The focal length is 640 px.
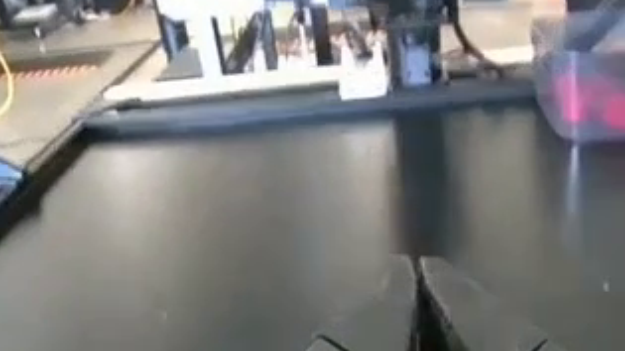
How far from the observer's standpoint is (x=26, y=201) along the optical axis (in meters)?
0.577

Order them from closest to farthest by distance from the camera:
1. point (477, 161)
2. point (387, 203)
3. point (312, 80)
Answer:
1. point (387, 203)
2. point (477, 161)
3. point (312, 80)

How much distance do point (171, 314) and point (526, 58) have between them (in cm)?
48.2

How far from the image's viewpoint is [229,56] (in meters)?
1.798

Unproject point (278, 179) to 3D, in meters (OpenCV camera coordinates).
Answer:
(-0.028, 0.003, 0.554)

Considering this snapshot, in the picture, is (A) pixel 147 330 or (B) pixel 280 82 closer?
(A) pixel 147 330

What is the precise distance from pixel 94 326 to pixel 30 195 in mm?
229

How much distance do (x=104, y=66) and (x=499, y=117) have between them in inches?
142.16

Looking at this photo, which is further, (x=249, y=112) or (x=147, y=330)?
(x=249, y=112)

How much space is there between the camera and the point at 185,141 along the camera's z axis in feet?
2.166

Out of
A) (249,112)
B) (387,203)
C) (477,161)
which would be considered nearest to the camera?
(387,203)

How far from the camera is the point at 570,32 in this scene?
24.26 inches

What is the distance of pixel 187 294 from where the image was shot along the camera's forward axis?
0.418 m

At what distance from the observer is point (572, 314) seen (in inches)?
13.57

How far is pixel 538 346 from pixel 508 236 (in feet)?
1.211

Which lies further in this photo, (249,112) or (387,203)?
(249,112)

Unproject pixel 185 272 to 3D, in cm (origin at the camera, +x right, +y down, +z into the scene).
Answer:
(-8.5, 6.6, 44.4)

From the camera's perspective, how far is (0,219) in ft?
1.779

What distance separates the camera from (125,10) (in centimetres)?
486.1

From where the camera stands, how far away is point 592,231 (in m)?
0.417

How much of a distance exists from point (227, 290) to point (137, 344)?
64 mm

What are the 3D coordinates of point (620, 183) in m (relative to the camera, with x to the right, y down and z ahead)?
(0.231, 0.006, 0.466)

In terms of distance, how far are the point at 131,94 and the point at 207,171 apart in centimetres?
23.9
